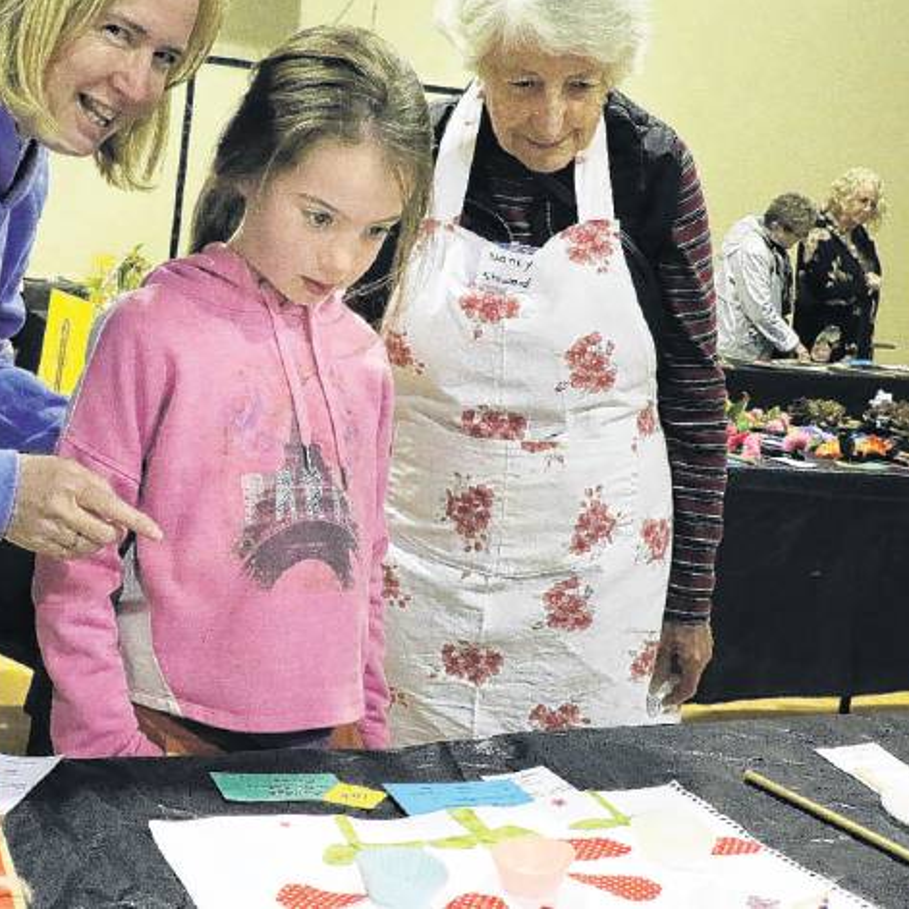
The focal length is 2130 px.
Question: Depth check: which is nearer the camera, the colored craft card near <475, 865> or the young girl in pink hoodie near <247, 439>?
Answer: The colored craft card is in front.

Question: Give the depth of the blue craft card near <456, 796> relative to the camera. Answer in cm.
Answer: Roughly 163.5 centimeters.

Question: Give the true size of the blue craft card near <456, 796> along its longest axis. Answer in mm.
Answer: 105 millimeters, roughly.

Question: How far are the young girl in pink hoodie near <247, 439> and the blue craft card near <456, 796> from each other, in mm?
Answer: My estimate is 349 millimeters.

